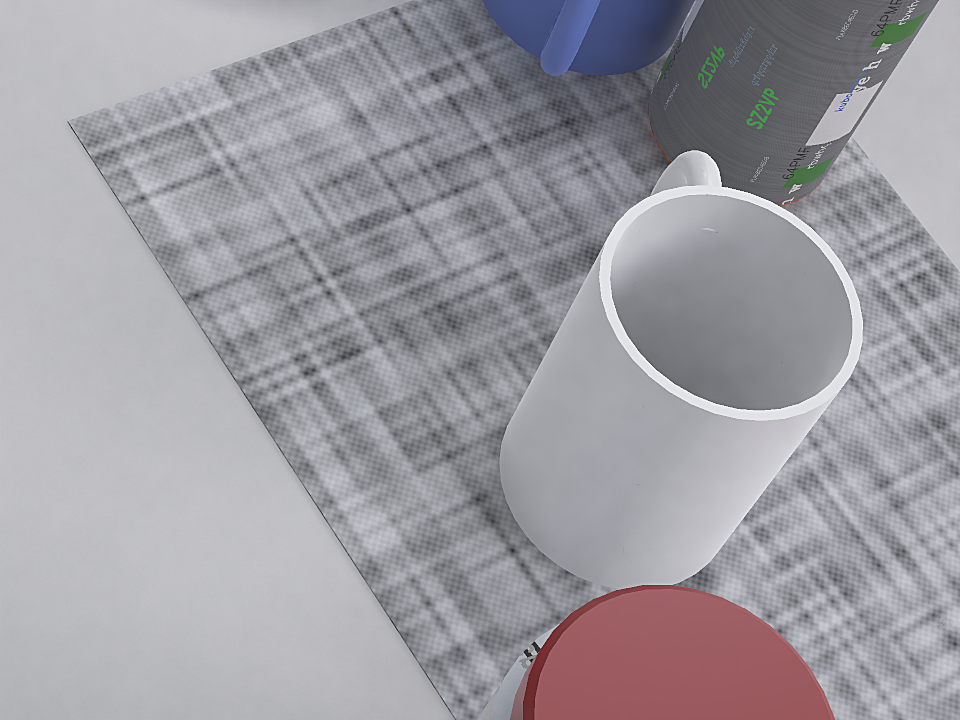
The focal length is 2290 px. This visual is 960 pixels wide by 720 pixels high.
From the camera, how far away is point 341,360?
2.270ft

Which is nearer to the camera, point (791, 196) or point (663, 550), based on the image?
point (663, 550)

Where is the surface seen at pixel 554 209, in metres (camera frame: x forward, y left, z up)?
(0.743, -0.024, 0.049)

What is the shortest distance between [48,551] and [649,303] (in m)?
0.188

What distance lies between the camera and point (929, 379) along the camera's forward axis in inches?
29.38

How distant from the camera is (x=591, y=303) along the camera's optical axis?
23.97 inches

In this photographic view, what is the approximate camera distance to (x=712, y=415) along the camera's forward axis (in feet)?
1.941

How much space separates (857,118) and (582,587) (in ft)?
0.596

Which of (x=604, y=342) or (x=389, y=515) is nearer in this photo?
(x=604, y=342)

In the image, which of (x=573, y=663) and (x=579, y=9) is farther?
(x=579, y=9)

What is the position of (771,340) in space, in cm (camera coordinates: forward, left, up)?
(66.3, -8.5, 0.6)

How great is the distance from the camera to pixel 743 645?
50.1cm

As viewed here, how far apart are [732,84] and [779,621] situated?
16.9 centimetres

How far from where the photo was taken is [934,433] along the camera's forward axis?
735 millimetres

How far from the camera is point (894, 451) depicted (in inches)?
28.63

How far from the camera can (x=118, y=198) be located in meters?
0.702

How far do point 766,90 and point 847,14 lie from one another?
0.044m

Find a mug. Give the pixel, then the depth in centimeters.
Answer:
(718, 334), 67.9 centimeters
